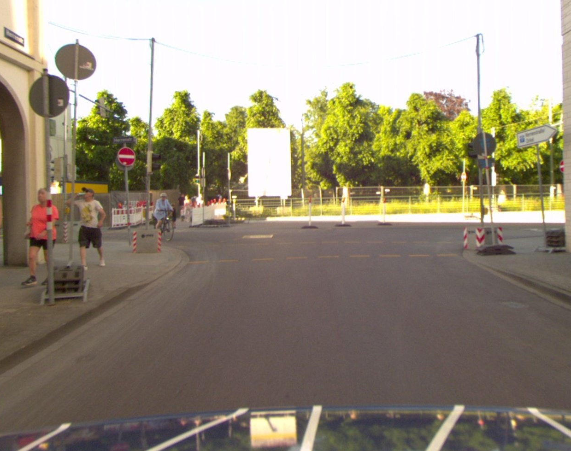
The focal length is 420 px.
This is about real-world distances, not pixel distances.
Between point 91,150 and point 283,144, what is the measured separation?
18593 mm

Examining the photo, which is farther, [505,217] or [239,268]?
[505,217]

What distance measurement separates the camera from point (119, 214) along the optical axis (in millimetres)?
22523

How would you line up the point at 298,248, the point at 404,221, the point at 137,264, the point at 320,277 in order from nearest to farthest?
the point at 320,277 → the point at 137,264 → the point at 298,248 → the point at 404,221

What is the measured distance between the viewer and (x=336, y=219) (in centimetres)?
2754

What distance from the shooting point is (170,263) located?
10947 millimetres

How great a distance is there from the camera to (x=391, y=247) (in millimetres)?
12473

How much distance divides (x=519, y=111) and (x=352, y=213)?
18.1 m

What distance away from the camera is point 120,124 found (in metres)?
36.2

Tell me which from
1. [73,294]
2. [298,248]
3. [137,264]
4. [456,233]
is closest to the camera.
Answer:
[73,294]

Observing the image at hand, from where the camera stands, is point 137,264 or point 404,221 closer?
point 137,264

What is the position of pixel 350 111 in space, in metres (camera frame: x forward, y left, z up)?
(33.31, -5.45, 9.34)

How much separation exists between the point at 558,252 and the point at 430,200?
25.9 metres

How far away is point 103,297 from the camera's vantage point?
23.1 ft

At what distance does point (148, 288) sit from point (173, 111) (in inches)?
1146

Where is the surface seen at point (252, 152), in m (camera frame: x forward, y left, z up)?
(30.27, 2.23, 5.30)

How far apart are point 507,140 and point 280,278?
32508 millimetres

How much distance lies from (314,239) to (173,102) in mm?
25912

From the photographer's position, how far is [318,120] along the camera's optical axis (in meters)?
60.4

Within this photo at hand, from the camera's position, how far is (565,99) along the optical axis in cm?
902

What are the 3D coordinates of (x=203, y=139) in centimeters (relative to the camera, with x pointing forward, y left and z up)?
(3416, 642, 704)

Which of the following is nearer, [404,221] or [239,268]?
[239,268]

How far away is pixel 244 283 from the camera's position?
26.9 ft
